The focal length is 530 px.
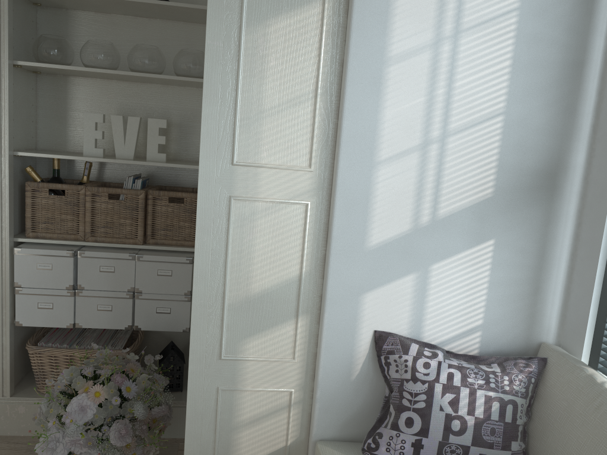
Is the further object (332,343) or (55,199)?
(55,199)

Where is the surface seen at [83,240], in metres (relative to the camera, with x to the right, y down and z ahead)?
(-1.07, 0.06, 2.56)

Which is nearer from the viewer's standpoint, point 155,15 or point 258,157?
point 258,157

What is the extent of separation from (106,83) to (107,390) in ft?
5.16

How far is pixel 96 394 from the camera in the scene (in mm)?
2011

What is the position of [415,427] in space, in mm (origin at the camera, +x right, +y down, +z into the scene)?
(321, 574, 1509)

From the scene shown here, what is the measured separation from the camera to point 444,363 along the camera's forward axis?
157cm

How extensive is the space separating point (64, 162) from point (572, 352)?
2.50 meters

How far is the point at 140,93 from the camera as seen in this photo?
2.76m

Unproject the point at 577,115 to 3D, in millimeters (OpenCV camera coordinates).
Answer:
(835, -343, 1605)

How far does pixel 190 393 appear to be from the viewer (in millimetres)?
1654

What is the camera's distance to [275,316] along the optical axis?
164 centimetres

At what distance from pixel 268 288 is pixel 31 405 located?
66.7 inches

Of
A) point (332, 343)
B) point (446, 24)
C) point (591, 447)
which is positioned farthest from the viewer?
point (332, 343)

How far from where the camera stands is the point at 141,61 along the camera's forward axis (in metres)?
2.47

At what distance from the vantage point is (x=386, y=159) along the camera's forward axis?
1.56 m

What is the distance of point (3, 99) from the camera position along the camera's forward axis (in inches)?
92.5

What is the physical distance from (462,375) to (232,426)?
0.74 meters

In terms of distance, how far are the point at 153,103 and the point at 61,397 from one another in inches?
59.7

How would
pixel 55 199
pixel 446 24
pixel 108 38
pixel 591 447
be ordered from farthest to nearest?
pixel 108 38 → pixel 55 199 → pixel 446 24 → pixel 591 447

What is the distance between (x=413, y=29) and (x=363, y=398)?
1.14 m

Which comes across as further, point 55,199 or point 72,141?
point 72,141

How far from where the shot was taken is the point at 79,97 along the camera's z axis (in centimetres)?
273
